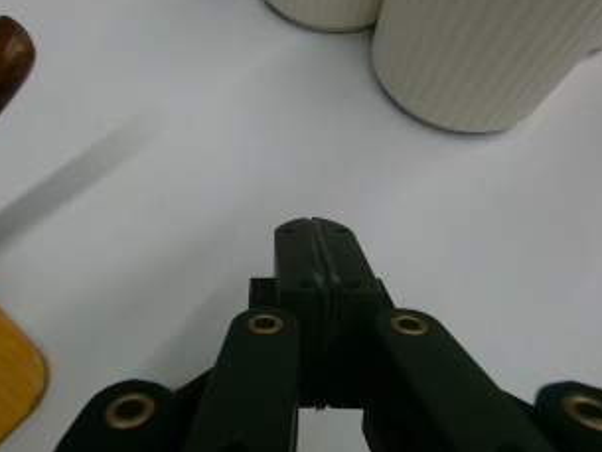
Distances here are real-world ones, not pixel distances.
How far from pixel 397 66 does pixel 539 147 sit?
0.079 m

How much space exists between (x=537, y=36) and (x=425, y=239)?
3.21 inches

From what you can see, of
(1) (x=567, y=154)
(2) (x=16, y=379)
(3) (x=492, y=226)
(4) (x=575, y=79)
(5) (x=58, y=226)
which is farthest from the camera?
(4) (x=575, y=79)

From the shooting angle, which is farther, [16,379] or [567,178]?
[567,178]

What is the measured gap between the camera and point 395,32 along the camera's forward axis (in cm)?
18.4

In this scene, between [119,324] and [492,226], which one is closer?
[119,324]

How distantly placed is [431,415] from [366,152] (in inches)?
5.96

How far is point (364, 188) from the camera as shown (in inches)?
7.29

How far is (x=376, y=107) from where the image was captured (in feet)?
0.679

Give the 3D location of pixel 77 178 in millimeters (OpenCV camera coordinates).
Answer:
(-92, -20, 171)

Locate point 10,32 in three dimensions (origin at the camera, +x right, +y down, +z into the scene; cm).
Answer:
(-6.2, -4.1, 8.7)

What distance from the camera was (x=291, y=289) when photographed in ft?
0.264

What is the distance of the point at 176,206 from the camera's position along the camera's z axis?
171 mm

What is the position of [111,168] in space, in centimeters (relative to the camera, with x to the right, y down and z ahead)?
(-8.0, -2.4, 17.5)

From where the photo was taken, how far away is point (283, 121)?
0.197 metres

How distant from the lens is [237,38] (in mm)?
219

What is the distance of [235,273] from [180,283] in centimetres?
2.1

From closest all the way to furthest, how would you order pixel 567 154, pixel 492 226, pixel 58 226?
1. pixel 58 226
2. pixel 492 226
3. pixel 567 154

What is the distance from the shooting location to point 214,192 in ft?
0.576

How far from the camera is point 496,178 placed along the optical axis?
19.6cm

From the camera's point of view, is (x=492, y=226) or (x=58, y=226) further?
(x=492, y=226)

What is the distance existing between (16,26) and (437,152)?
0.544 ft

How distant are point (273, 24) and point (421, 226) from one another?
0.133m
